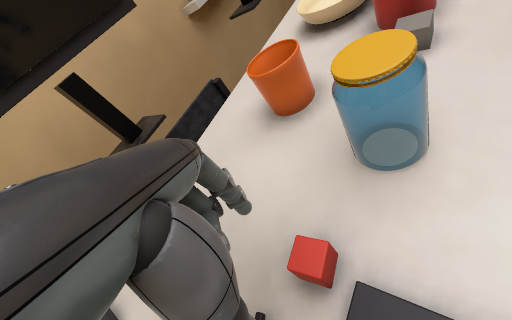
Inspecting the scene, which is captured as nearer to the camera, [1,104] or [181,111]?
[1,104]

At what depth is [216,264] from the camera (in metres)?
0.09

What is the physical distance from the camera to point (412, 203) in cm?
22.3

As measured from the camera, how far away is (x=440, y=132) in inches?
9.89

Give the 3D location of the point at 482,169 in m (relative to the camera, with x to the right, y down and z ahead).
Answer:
(0.203, 0.009, 0.211)

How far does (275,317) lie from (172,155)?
0.20m

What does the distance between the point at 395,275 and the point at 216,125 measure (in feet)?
1.35

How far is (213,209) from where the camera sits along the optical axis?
0.605 feet

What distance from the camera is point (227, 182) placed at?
18.7 centimetres

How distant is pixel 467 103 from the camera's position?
25.6cm

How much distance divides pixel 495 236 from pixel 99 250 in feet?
0.84

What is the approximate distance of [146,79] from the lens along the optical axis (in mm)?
1524

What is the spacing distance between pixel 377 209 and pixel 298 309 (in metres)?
0.12

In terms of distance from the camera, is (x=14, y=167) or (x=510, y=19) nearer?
(x=510, y=19)

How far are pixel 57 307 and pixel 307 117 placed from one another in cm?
36.2

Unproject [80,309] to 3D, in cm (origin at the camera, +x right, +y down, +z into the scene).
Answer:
(-4.0, 3.4, 5.4)

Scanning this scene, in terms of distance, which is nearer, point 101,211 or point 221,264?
point 101,211

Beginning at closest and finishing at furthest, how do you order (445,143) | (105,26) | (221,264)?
(221,264) < (445,143) < (105,26)

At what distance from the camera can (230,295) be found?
94mm

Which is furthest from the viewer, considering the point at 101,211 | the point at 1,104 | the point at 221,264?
the point at 1,104

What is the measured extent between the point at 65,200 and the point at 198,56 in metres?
1.97

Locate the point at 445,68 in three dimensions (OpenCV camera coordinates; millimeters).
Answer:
(241, -116, 299)

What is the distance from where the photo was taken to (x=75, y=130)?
1.26 metres
